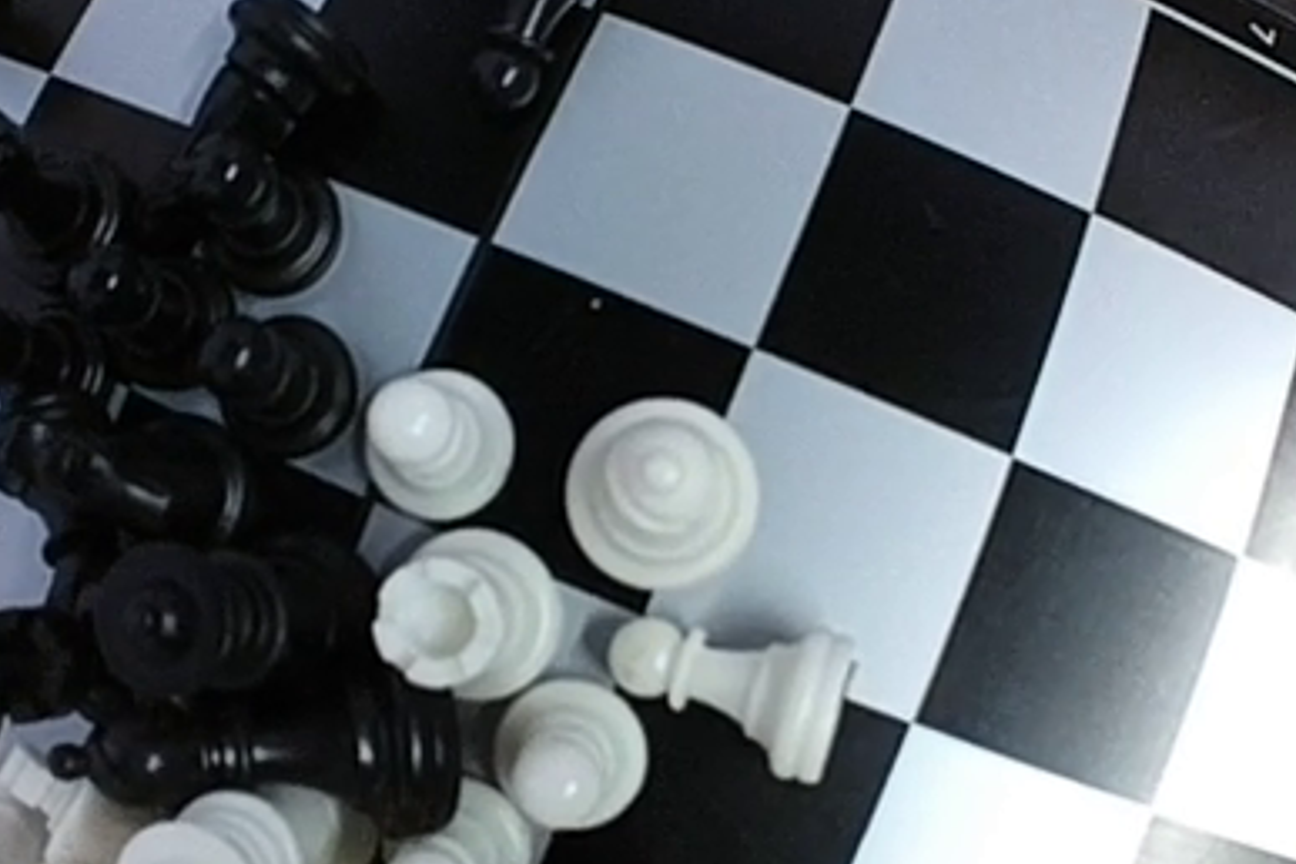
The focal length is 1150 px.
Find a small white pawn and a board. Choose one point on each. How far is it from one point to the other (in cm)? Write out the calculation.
Small white pawn: pixel (574, 755), depth ~ 11.1 cm
Board: pixel (1123, 319), depth ~ 12.8 cm
Offset across the image ~ 7.7 cm
Depth offset = 12.8 - 11.1 = 1.7 cm
Distance = sqrt(offset across the image**2 + depth offset**2) = sqrt(7.7**2 + 1.7**2) = 7.9 cm
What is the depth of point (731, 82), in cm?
13.1
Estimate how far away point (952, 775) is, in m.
0.120
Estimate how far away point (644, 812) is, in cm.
11.9
